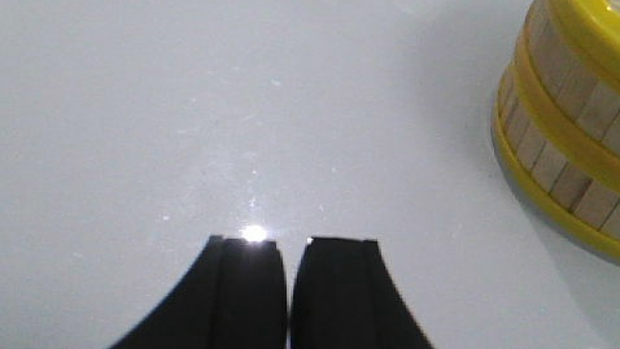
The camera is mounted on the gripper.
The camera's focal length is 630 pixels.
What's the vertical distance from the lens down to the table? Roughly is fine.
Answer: 14 inches
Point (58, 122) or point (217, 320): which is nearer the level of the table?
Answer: point (58, 122)
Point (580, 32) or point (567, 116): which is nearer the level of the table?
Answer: point (567, 116)
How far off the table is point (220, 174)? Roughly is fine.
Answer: 0 inches
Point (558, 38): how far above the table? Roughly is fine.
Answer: 4 inches
